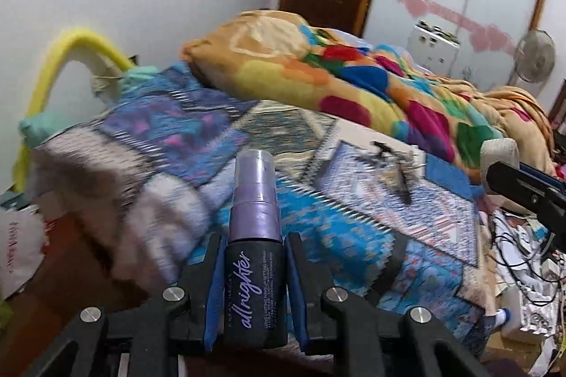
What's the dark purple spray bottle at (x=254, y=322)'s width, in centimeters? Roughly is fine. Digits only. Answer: 2
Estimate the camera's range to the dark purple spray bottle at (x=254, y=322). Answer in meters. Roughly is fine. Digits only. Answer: 0.09
